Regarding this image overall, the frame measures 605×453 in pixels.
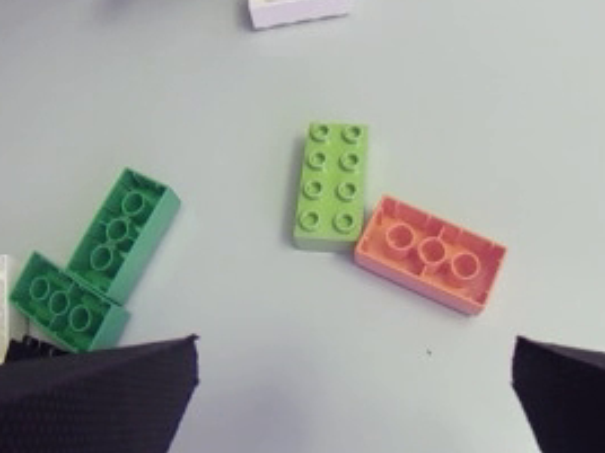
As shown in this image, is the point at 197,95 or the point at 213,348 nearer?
the point at 213,348

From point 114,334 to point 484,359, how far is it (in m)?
0.18

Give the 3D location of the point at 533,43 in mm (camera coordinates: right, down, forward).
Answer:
(143, -116, 285)

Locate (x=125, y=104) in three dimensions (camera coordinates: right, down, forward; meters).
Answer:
(-0.113, -0.076, 0.306)

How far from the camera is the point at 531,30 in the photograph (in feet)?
0.95

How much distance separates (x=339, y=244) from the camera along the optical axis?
23.9 centimetres

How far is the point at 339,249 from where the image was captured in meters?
0.24

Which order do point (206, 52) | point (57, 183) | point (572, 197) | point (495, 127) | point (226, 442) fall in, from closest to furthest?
point (226, 442) → point (572, 197) → point (495, 127) → point (57, 183) → point (206, 52)

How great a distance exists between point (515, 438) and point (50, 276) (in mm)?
244

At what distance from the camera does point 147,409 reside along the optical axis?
0.09 m

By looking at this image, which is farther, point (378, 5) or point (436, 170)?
point (378, 5)

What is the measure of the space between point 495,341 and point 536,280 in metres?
0.04

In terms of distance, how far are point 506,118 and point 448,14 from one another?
8.6cm

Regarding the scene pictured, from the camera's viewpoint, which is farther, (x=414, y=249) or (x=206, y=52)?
(x=206, y=52)

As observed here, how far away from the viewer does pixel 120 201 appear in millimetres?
261

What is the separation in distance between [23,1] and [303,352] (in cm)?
38.4

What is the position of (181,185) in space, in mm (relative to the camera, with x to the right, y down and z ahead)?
(-66, -22, 277)

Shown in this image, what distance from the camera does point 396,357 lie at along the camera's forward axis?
228 mm

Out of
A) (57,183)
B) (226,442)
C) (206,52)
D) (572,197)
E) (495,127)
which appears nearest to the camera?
(226,442)

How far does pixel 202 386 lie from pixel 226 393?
1.3 cm

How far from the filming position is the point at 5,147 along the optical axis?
0.31 m

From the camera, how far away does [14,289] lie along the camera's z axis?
24.4 centimetres

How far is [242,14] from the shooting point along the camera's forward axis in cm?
32.3
